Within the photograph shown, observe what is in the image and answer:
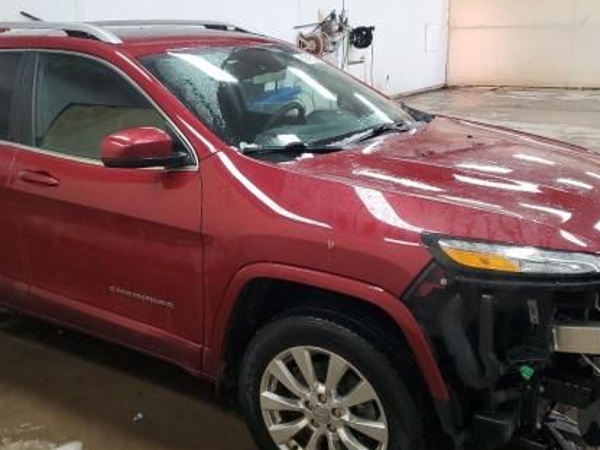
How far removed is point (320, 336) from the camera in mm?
2228

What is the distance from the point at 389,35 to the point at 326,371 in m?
11.9

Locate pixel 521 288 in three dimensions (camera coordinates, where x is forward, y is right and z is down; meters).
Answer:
(1.97, 0.60, 0.17)

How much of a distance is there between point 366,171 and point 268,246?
0.43 metres

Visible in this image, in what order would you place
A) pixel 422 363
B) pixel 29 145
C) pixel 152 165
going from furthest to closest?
pixel 29 145, pixel 152 165, pixel 422 363

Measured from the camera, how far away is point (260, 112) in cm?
278

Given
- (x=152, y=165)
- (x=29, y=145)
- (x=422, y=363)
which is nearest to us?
(x=422, y=363)

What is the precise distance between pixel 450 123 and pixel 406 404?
5.33 feet

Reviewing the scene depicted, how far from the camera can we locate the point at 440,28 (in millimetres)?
15209

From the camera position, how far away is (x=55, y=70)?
292 cm

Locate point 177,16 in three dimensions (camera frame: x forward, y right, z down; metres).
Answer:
(8.67, -1.52, -2.58)

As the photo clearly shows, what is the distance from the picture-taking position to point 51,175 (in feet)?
9.15

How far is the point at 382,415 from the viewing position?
2.20m

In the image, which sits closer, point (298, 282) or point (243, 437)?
point (298, 282)

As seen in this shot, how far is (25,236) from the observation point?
2.95 metres

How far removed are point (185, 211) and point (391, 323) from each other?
0.80 m

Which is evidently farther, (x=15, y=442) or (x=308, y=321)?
(x=15, y=442)

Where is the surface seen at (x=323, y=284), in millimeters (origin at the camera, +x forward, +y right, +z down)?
(2173, 70, 181)

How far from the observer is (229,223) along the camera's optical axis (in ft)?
7.68

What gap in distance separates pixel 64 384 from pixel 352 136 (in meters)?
1.73

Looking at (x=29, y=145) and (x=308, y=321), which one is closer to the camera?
(x=308, y=321)

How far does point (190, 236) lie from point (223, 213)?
0.17 metres

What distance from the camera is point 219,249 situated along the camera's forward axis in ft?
7.80
